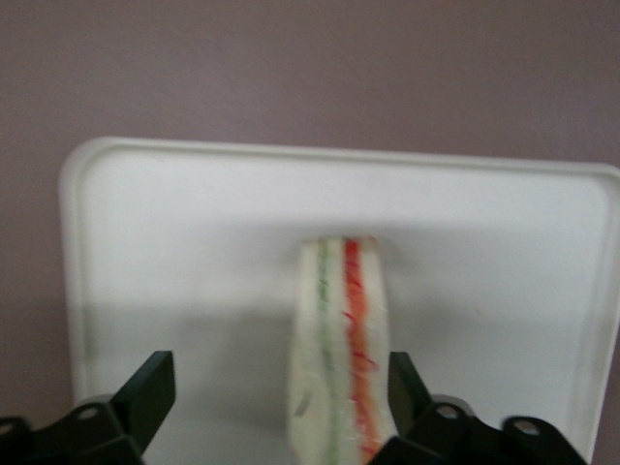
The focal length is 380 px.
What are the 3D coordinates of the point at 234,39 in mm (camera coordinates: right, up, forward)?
(-49, 124, 233)

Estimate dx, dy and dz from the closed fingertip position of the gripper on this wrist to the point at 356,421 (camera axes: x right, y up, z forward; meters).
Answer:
(0.034, -0.041, 0.025)

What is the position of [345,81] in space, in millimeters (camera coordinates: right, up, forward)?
(21, 100, 240)

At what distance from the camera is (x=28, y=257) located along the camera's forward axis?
25.0 centimetres

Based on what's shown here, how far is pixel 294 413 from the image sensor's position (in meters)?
0.203

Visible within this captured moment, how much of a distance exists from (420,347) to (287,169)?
159 millimetres

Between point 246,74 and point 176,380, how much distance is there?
21.5cm

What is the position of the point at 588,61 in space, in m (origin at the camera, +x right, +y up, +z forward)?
(0.181, 0.115, 0.245)

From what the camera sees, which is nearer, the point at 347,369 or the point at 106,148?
the point at 347,369

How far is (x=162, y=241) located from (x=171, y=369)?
12.1cm

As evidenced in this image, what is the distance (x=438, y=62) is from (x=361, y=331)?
17.7 cm

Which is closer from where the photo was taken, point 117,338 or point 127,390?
point 127,390

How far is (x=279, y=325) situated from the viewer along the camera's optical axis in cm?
26.4

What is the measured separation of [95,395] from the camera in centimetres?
26.4

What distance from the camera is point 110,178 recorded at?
9.48 inches

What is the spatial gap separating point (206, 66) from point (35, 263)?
17.4 centimetres

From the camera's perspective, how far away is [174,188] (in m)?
0.245

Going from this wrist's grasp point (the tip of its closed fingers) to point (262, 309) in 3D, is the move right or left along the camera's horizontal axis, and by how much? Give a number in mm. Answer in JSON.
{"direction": "left", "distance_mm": 23}

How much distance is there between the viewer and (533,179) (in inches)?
10.12

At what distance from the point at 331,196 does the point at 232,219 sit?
67mm

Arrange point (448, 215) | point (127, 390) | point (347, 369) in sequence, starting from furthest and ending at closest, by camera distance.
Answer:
point (448, 215) → point (347, 369) → point (127, 390)

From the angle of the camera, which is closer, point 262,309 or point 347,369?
point 347,369

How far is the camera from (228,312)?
0.260 m

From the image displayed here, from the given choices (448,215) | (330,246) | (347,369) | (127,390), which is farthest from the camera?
(448,215)

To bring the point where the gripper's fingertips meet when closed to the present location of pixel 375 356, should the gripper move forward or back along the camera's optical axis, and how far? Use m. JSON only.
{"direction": "forward", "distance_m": 0.033}

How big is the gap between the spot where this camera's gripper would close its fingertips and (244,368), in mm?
118

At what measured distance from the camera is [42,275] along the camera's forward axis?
252 mm
